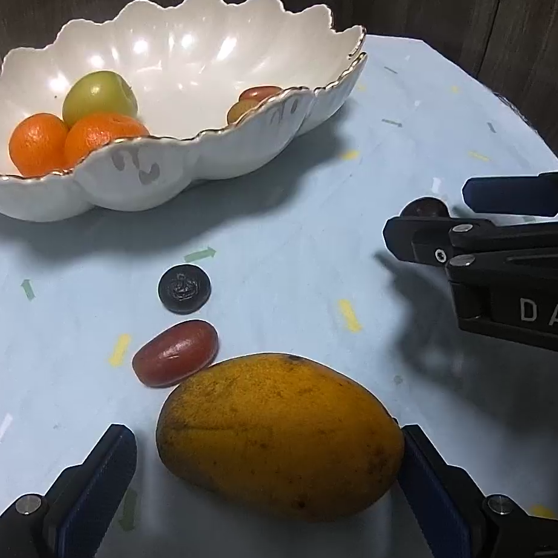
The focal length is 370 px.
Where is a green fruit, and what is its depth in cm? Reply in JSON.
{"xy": [101, 91], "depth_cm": 16.7}
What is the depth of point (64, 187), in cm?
11.7
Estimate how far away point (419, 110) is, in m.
0.233
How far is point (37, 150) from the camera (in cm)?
15.4
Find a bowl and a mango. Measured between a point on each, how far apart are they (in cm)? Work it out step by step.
Bowl: at (185, 58), depth ~ 25.1 cm
Mango: at (273, 432), depth ~ 9.4 cm
Gap across the image ~ 26.8 cm
Depth gap = 25.1 - 9.4 = 15.7 cm
Straight-line distance = sqrt(gap across the image**2 + depth gap**2) = sqrt(26.8**2 + 15.7**2) = 31.1 cm
